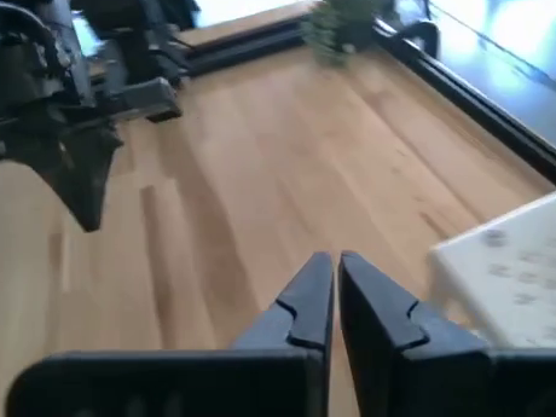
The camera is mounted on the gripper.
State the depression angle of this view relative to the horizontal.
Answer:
48 deg
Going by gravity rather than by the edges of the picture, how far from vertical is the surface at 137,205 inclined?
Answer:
90 deg
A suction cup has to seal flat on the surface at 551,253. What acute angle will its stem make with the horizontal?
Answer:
90 deg
